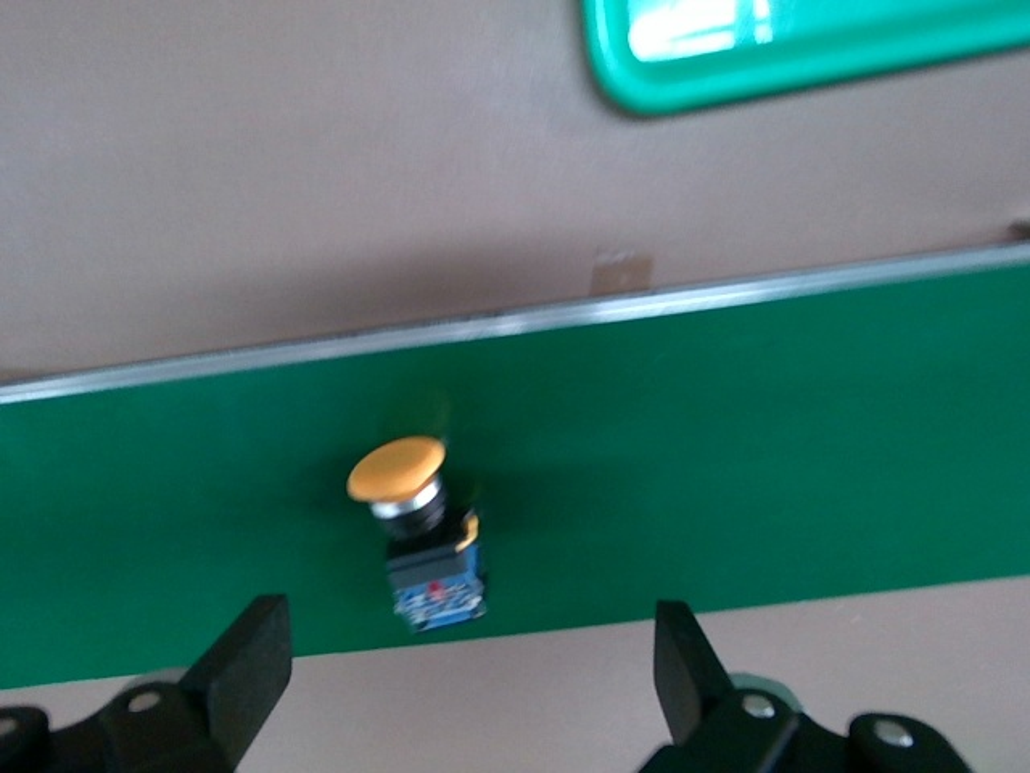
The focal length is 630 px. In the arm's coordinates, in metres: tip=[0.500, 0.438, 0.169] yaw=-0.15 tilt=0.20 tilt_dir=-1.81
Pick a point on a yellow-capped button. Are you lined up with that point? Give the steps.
Yellow-capped button: at (414, 532)
Spot straight below the gripper: (494, 453)
Gap right in the picture ≈ -0.032 m
Gap up in the picture ≈ -0.024 m
Picture right, in the arm's axes = (cos(yaw), sin(yaw)) = (cos(-0.15), sin(-0.15)) = (0.989, -0.149)
Picture up, in the arm's axes = (-sin(yaw), cos(yaw)) = (0.149, 0.989)
Move = gap right × picture right + gap up × picture up = -0.032 × (0.989, -0.149) + (-0.024) × (0.149, 0.989) = (-0.035, -0.019) m
Target = tip + move = (0.500, 0.438) + (-0.035, -0.019) = (0.465, 0.419) m
Distance to move = √((-0.035)² + (-0.019)²) = 0.040 m
Lined up (within 0.02 m)? 0.040 ≥ 0.02, so no
